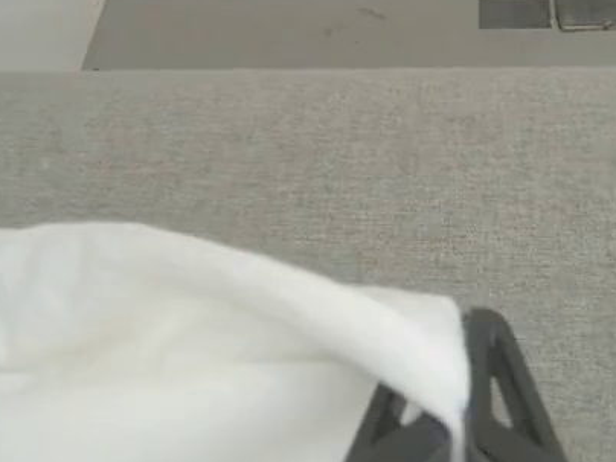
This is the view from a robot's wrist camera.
Report the depth value at the spot at [145, 165]. I need it in millimeters. Just the number.
239

Report the depth value at the spot at [130, 32]. I need it in millimeters. Just the number.
810

Report the depth value at the spot at [403, 168]. I need it in millimeters. Just the number.
221

Report the depth value at the spot at [205, 202]. I need it in millimeters. Just the number.
224

Report the depth value at the spot at [502, 118]. I need it in millimeters. Just the number.
229

Report the depth value at the spot at [590, 398]. I need it in millimeters. Just the number.
170

Depth of the spot at [540, 232] from the viewer, in millimeters? Just the number.
200

